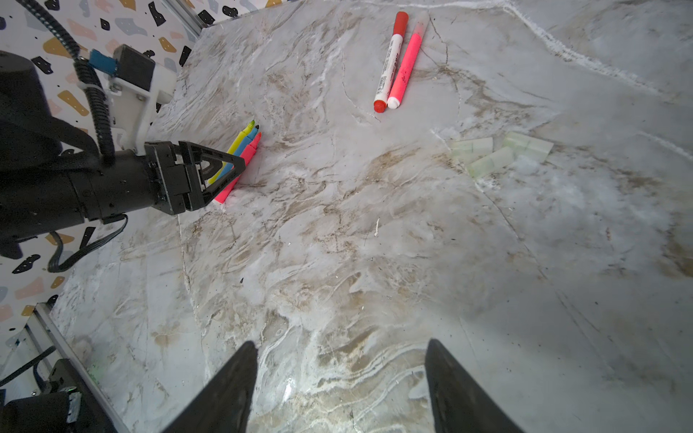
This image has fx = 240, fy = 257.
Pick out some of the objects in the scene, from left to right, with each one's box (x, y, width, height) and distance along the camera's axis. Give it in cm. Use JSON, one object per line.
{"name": "red and white marker", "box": [374, 12, 35, 101], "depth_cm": 29.9}
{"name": "pink highlighter", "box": [387, 11, 42, 98], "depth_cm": 28.9}
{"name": "translucent green rectangular piece", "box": [450, 137, 43, 28], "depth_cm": 23.2}
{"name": "translucent green rectangular piece", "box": [467, 147, 48, 31], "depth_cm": 22.0}
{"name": "translucent green rectangular piece", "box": [502, 132, 51, 30], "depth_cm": 20.5}

